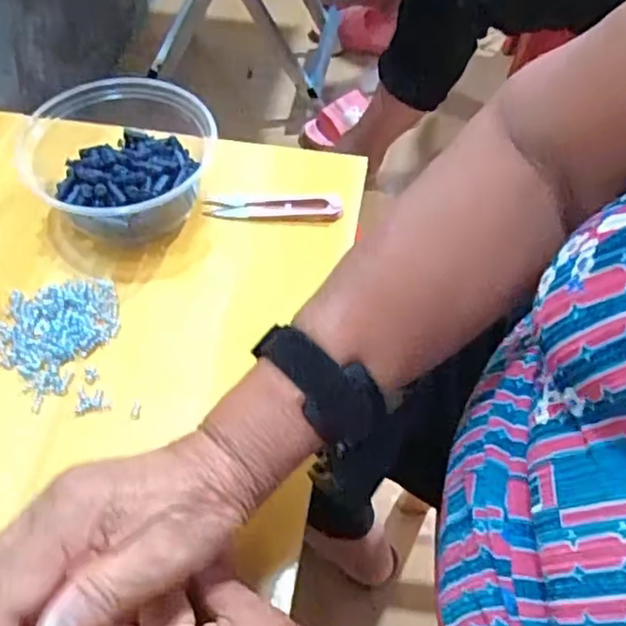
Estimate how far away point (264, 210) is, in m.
0.496
